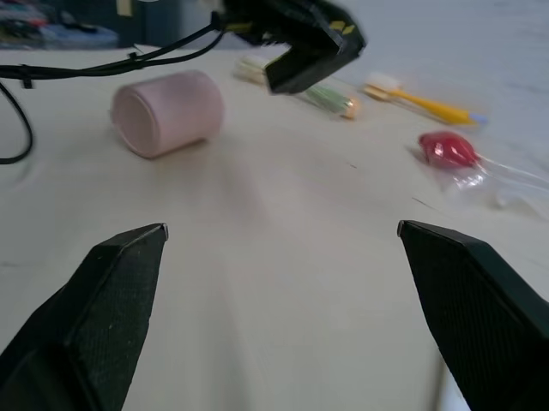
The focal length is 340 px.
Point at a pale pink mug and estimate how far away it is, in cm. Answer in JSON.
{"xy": [168, 112], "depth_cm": 33.8}
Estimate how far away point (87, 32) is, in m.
1.041
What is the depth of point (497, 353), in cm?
6.1
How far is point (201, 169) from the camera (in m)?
0.357
